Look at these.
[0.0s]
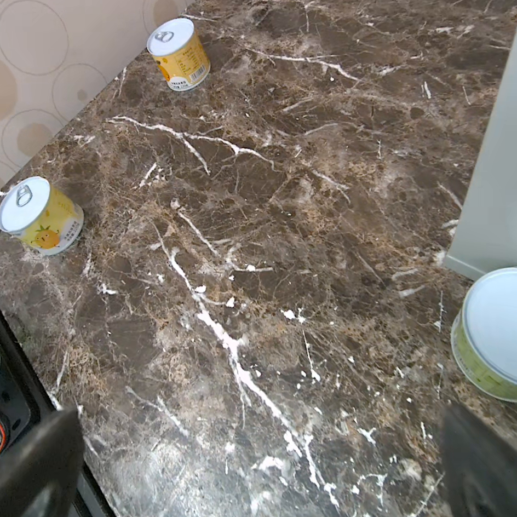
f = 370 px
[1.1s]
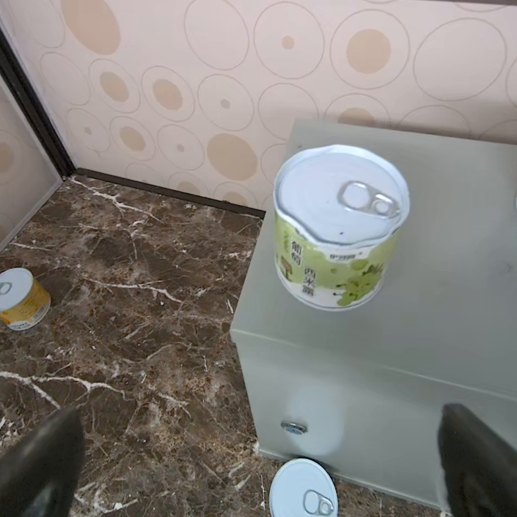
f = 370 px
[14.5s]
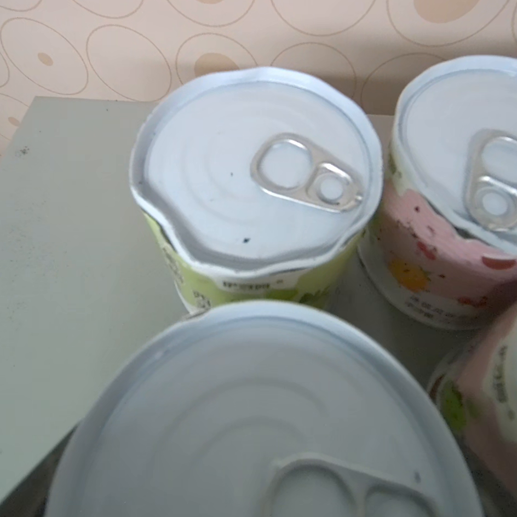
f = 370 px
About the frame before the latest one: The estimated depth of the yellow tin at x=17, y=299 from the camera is 23 inches.
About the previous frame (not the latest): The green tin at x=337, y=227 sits 8 inches from the camera.
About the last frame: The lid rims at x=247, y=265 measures 3 inches across.
